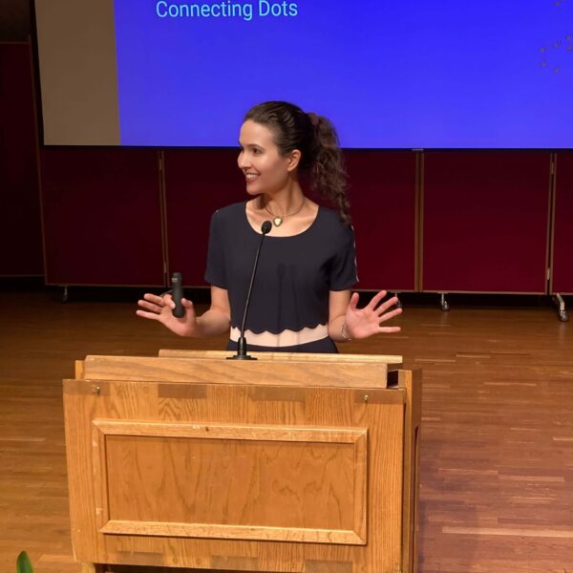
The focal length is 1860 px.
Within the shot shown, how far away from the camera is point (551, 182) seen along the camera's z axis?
447 inches

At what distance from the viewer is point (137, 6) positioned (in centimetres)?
1126

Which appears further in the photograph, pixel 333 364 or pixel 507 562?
pixel 507 562

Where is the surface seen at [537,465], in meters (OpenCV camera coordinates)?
(0.91, 0.65, 6.72)

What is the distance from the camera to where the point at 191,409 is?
3.12 metres

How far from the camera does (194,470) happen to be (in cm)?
316

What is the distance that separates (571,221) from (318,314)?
7035 mm

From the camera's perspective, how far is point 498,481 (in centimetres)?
645

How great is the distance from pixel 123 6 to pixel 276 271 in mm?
7077

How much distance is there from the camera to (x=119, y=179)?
1219 centimetres

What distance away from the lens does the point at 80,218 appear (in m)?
12.4

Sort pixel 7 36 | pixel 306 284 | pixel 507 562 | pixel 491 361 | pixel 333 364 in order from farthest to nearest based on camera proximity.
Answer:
pixel 7 36, pixel 491 361, pixel 507 562, pixel 306 284, pixel 333 364

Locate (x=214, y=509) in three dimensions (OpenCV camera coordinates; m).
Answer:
(-0.12, 0.38, 3.15)

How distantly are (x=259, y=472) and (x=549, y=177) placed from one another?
8.44 m

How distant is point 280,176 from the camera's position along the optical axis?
14.7ft

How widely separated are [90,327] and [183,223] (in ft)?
4.35

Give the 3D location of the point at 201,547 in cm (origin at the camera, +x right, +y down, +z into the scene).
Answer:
(-14, 44, 316)

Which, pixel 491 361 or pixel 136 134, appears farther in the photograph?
pixel 136 134

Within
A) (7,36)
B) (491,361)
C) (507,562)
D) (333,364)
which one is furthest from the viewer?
(7,36)

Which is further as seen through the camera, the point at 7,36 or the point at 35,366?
the point at 7,36

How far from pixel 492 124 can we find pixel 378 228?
1.16 metres

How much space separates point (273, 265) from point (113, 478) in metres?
1.38

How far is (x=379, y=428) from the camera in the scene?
3.04 meters
